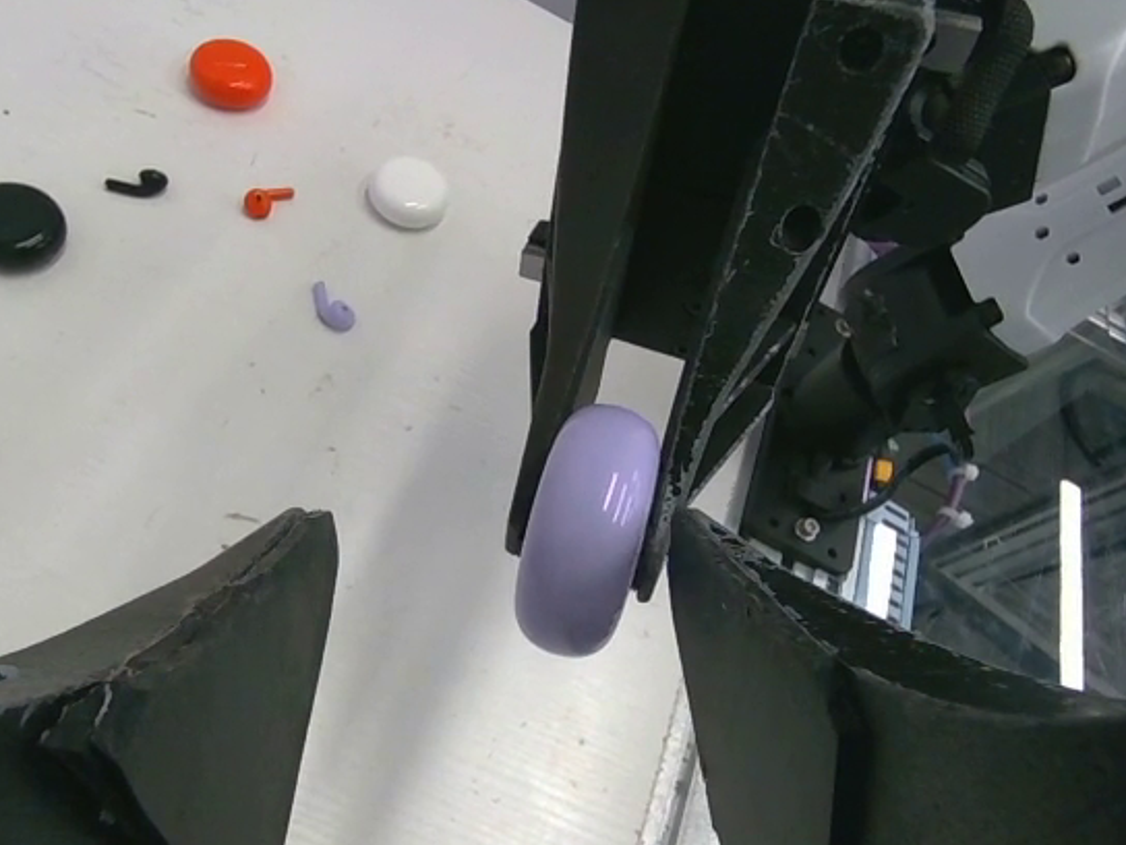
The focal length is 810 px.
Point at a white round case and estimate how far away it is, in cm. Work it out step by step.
Position in the image: (408, 191)
Opposite edges: (365, 193), (448, 193)
Size in the image = 448 − 365 = 83 px
Physical size ≈ 5.1 cm
Distance = focal length × physical size / size in the image = 810 × 5.1 / 83 = 49.8 cm
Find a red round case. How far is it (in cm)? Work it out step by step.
Position in the image: (230, 69)
Opposite edges: (189, 75), (272, 75)
Size in the image = 272 − 189 = 83 px
Physical size ≈ 4.9 cm
Distance = focal length × physical size / size in the image = 810 × 4.9 / 83 = 47.8 cm
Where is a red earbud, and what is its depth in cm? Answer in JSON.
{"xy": [265, 199], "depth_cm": 46.5}
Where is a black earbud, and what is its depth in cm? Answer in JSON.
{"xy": [145, 187], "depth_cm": 45.0}
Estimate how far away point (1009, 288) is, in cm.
37.4
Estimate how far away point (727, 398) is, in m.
0.167
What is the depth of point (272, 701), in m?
0.112
